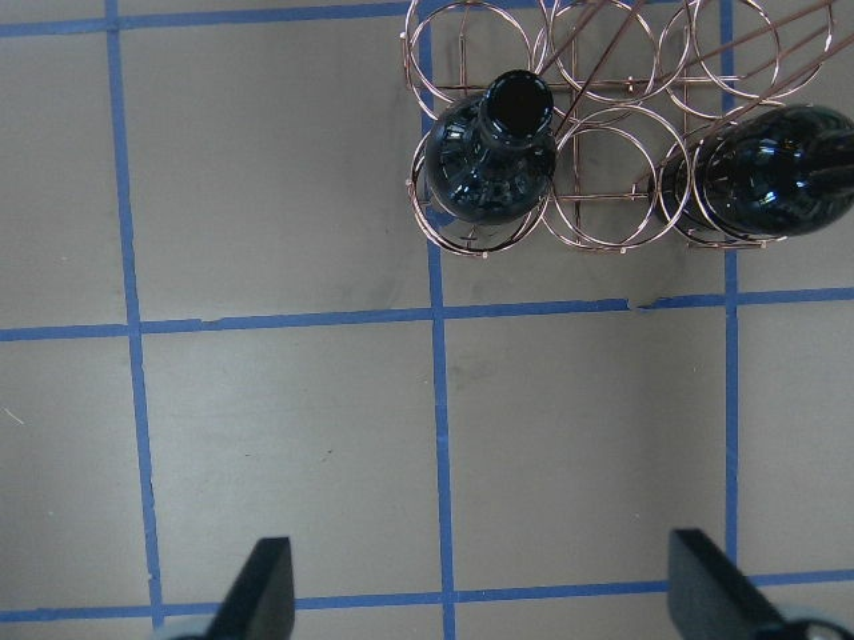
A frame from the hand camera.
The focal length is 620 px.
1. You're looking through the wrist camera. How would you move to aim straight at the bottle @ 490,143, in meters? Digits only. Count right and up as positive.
[0.01, 0.12]
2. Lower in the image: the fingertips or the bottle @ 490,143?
the fingertips
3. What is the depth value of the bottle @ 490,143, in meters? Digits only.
0.25
